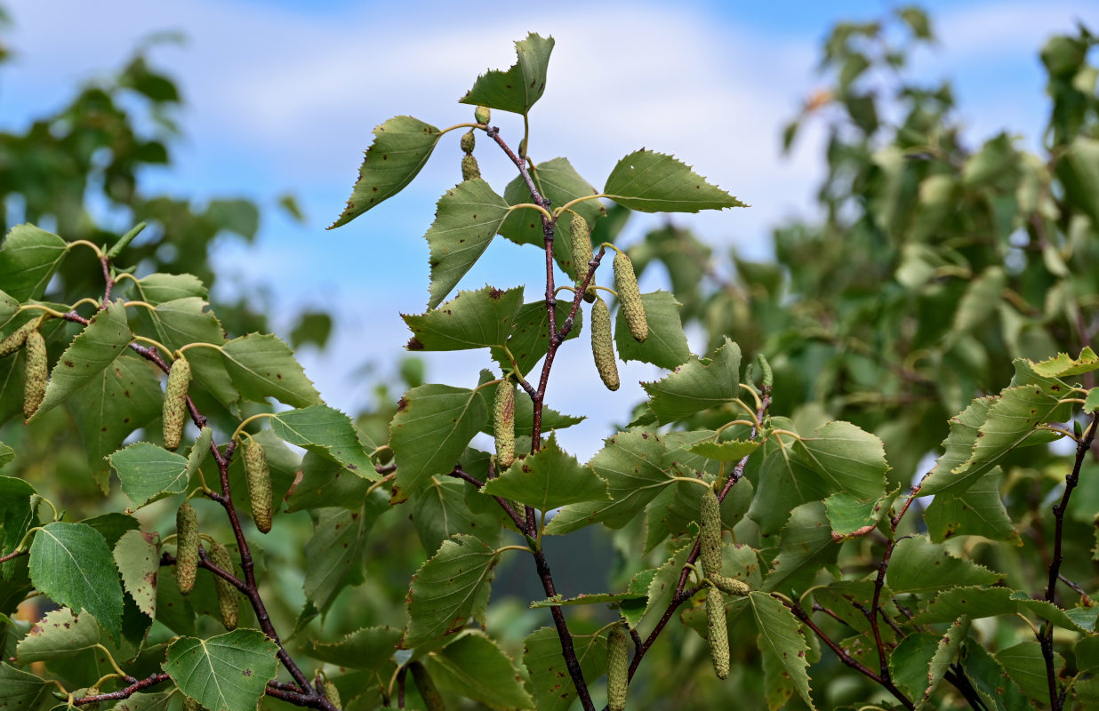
What depth does the camera see the green leaf at 662,186 at?
=> ~44.5 cm.
What's the biggest dimension of the green leaf at 662,186?
=> ~4.1 cm.
